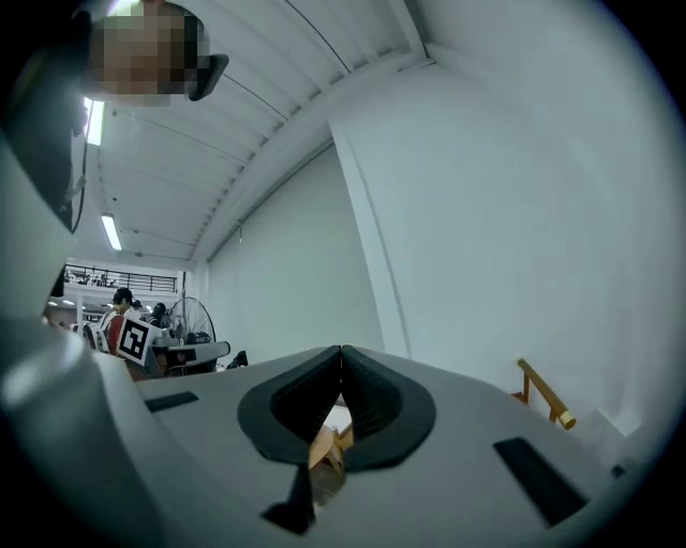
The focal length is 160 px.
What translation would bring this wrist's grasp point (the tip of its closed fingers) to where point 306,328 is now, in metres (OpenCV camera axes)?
(-0.260, 0.368, 1.004)

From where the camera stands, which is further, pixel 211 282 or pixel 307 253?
pixel 211 282

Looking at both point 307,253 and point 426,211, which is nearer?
point 426,211

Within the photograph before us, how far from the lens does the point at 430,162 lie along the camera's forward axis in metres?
0.64

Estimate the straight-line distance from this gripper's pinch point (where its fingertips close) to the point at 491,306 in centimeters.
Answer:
66.6

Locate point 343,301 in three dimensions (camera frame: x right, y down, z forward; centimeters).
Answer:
(0.2, 19.3, 97.3)

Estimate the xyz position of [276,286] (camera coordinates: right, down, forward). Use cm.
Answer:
(-59.2, 14.7, 136.1)

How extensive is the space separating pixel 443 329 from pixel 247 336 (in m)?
1.88

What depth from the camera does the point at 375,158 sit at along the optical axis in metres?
0.80

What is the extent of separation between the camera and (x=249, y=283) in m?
1.65

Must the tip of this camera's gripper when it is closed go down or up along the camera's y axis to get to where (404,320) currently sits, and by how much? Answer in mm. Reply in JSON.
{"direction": "down", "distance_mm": 164}

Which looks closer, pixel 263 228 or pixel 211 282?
pixel 263 228

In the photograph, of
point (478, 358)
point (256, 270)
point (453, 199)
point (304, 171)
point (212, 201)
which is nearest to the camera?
point (478, 358)

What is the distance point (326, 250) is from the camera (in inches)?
43.07

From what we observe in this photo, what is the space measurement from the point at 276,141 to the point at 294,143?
28.5 cm

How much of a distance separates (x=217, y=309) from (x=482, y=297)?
322.2 cm

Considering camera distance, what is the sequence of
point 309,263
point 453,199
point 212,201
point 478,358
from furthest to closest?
point 212,201
point 309,263
point 453,199
point 478,358

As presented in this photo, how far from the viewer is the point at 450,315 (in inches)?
21.63

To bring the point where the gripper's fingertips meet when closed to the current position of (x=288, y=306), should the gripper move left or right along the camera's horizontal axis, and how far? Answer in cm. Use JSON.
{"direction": "left", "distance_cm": 42.6}

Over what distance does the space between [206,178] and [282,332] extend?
2.10 metres

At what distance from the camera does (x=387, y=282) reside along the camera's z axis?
70.3 cm

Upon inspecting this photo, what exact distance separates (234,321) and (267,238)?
1.22m

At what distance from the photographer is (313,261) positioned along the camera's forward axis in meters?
1.15

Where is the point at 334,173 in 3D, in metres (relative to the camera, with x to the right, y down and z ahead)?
(-0.064, -0.751, 1.159)

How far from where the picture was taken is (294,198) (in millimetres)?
1388

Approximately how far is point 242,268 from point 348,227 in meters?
1.50

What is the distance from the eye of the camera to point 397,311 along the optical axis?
26.10 inches
